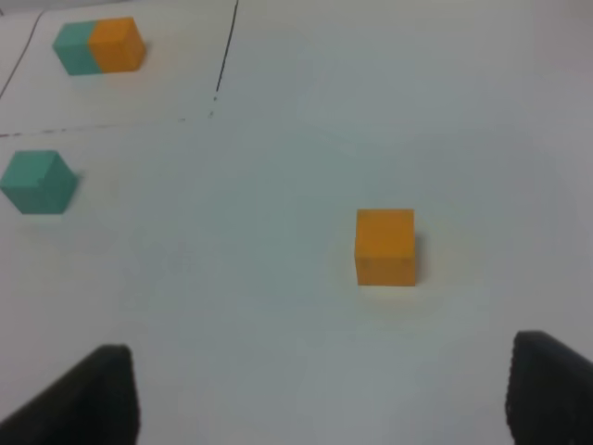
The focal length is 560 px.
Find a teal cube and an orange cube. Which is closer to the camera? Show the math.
Teal cube: pixel (37, 182), depth: about 46.6 cm
Orange cube: pixel (386, 245), depth: about 37.8 cm
Depths: 37.8 < 46.6
Closer to the camera: orange cube
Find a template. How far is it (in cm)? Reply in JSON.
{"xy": [97, 47], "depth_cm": 58.6}
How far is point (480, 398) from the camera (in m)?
0.342
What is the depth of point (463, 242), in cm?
41.2
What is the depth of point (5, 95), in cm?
60.8
